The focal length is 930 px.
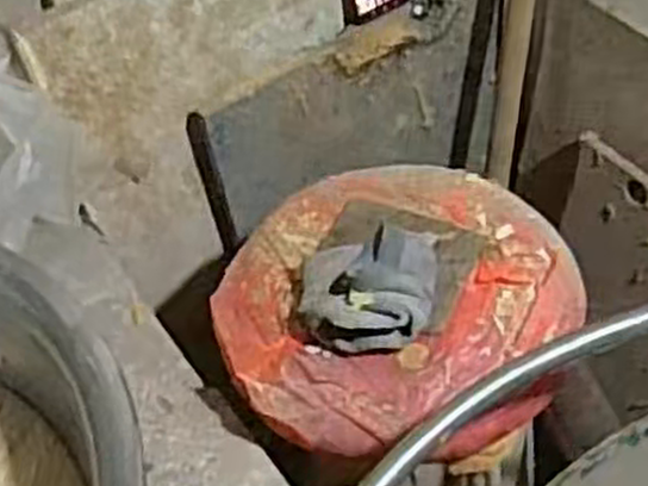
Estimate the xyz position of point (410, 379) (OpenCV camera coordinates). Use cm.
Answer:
(7.2, 11.3, 76.9)

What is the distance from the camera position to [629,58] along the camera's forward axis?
1067mm

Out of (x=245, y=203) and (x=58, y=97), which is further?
(x=245, y=203)

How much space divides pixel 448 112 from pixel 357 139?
5.97 inches

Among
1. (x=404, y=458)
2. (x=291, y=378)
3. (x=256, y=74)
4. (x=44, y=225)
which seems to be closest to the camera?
(x=404, y=458)

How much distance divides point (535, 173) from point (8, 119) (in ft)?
2.29

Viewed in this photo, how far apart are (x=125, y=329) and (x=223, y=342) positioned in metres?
0.12

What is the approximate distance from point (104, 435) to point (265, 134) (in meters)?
0.47

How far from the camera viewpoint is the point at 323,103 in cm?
105.2

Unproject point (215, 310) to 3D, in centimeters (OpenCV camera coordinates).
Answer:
(-9.9, 6.1, 85.5)

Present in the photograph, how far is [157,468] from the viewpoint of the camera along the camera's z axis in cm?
80.8

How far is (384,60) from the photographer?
42.20 inches

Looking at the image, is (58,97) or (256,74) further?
(256,74)

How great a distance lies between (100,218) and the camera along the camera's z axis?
3.248 ft

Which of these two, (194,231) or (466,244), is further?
(194,231)

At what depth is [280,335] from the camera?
0.80 metres

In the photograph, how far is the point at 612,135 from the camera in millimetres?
1125

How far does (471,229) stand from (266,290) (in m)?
0.20

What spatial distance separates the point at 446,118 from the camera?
1.22 m

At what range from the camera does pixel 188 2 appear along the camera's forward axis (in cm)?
91.8

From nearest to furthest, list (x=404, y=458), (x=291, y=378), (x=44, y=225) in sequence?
(x=404, y=458) → (x=291, y=378) → (x=44, y=225)

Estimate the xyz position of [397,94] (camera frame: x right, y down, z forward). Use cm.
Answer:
(9.0, -18.1, 113.7)

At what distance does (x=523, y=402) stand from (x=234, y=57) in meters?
0.47
